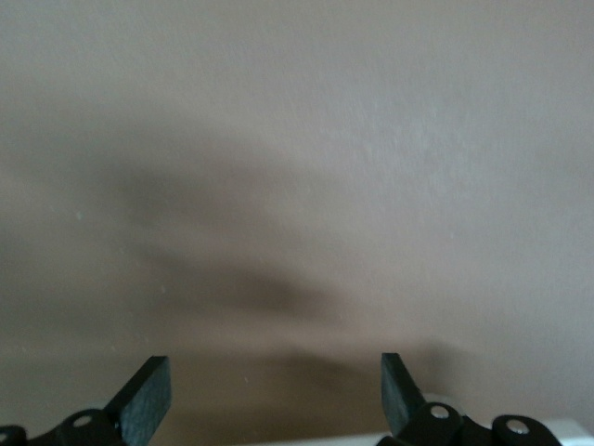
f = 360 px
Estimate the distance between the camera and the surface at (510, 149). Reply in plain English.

Somewhere near 8.0 in.

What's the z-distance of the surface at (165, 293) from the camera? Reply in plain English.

It's roughly 8.6 in from the lens.

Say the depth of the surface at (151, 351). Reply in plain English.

8.9 in from the camera.

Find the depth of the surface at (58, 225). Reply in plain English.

Around 8.2 in.

